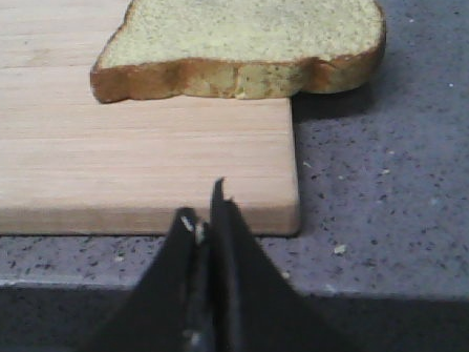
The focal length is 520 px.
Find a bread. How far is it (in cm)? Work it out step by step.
Pixel: (249, 37)
Edge pixels: (108, 42), (385, 35)
Apparent size = √((385 − 108)² + (42 − 35)²) = 277 px
Real size ≈ 13.8 cm
Depth = focal length × real size ÷ apparent size = 520 × 13.8 ÷ 277 = 25.9 cm
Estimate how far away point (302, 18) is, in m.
0.271
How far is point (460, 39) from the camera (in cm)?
30.6
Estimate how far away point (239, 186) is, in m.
0.191
